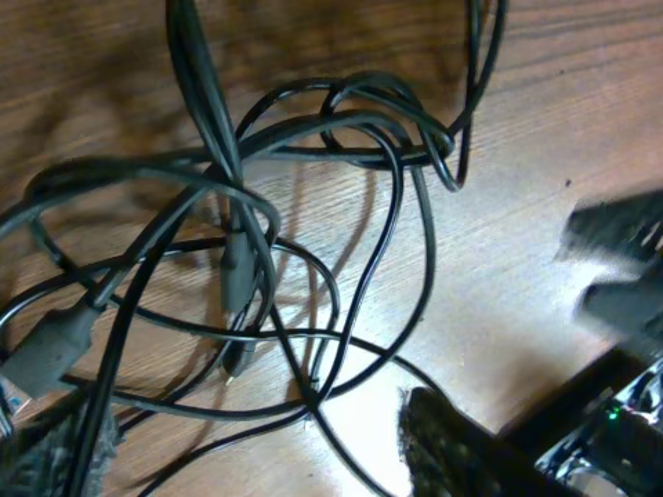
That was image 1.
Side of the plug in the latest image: left.
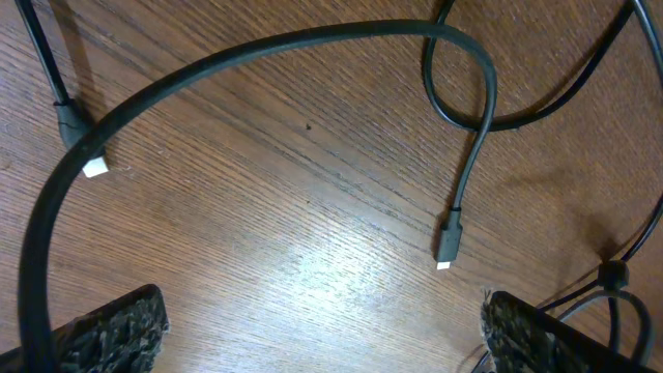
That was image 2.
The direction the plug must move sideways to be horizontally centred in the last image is left.
